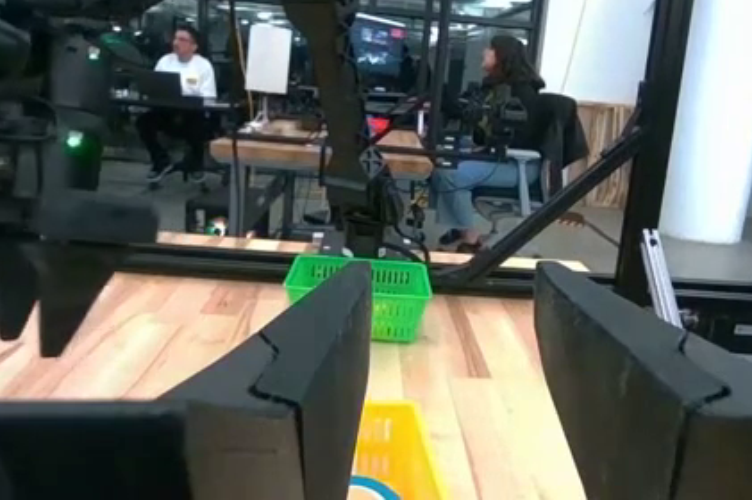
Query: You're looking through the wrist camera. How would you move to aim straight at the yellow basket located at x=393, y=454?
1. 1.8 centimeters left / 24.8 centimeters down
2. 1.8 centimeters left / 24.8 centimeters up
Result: 1.
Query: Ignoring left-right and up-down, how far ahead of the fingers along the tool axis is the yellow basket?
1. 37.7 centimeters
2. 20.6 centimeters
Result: 2.
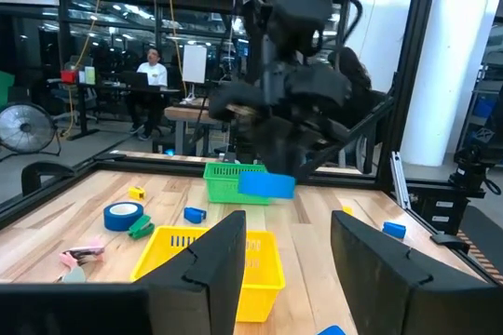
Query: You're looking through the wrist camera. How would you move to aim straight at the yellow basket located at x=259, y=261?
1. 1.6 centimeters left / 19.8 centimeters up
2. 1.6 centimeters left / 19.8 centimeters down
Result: 2.
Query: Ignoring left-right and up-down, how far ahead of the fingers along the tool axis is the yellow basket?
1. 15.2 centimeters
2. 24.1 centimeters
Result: 2.
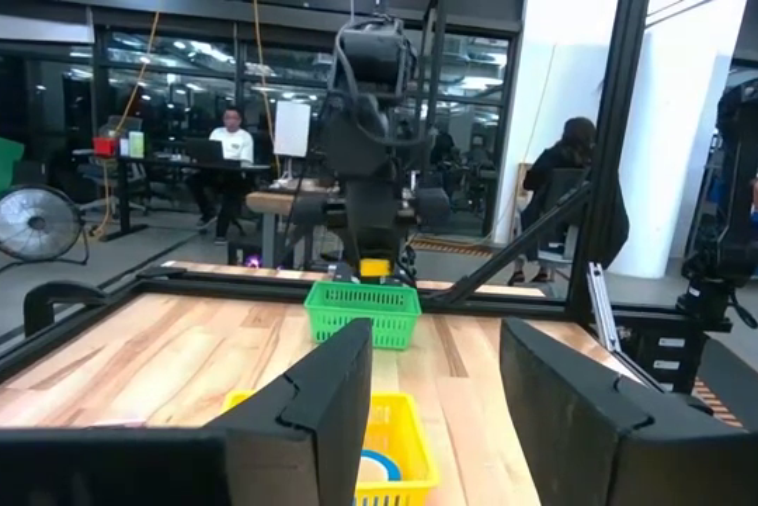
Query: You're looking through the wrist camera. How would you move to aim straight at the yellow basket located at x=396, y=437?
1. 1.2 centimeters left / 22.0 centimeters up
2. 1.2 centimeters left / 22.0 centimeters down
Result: 2.
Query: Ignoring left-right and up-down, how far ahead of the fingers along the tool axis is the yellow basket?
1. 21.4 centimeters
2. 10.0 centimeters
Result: 1.
